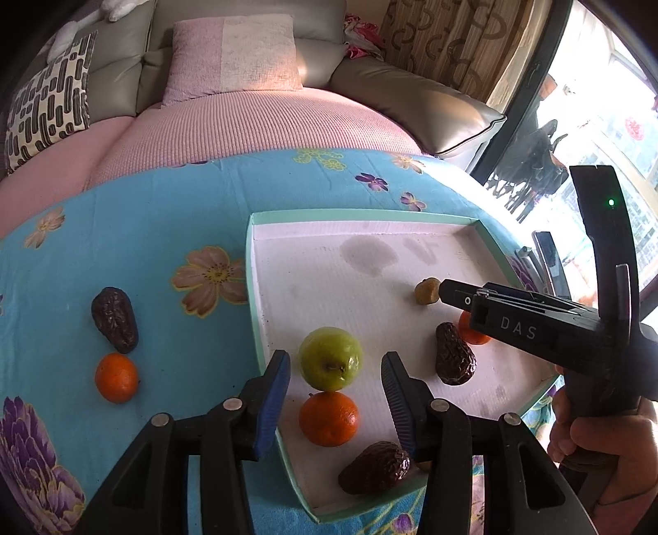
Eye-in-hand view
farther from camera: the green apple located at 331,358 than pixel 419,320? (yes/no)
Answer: No.
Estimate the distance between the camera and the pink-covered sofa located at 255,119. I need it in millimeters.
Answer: 385 mm.
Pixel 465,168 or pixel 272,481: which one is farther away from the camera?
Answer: Pixel 465,168.
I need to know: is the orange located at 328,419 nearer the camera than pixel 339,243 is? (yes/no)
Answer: Yes.
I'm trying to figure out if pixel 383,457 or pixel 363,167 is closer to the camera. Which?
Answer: Pixel 383,457.
